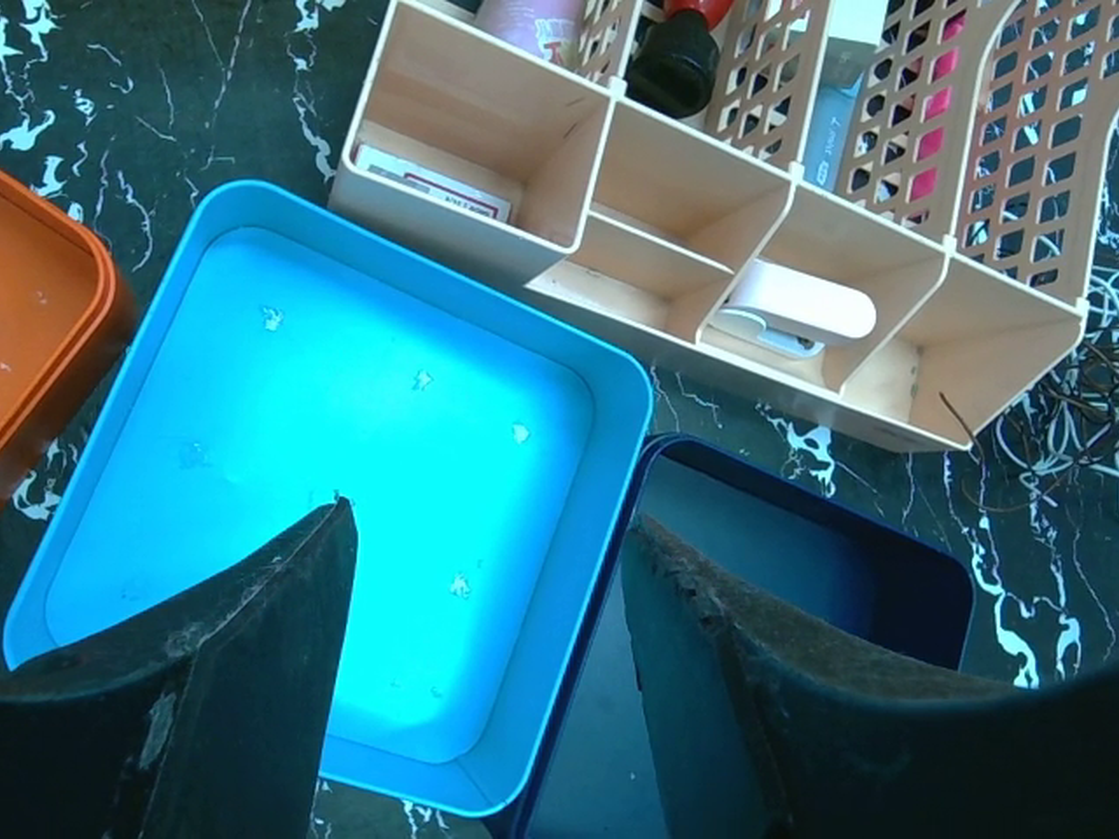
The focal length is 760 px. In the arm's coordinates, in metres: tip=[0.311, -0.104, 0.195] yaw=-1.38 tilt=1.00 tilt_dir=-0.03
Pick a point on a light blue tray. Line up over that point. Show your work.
Light blue tray: at (340, 374)
Spot straight below the gripper: (349, 503)
Offset right in the image ~ -0.005 m
Offset up in the image ~ 0.054 m
Image right, in the arm's axes = (cos(yaw), sin(yaw)) = (cos(-1.38), sin(-1.38)) = (0.190, -0.982)
Image up, in the arm's axes = (-sin(yaw), cos(yaw)) = (0.982, 0.190)
Move = offset right * image right + offset up * image up = -0.005 * (0.190, -0.982) + 0.054 * (0.982, 0.190) = (0.052, 0.015) m
Target = tip + move = (0.311, -0.104) + (0.052, 0.015) = (0.363, -0.089) m
Distance to move = sqrt(0.052**2 + 0.015**2) = 0.054 m
Lined up before moving (within 0.02 m)? 0.054 >= 0.02, so no
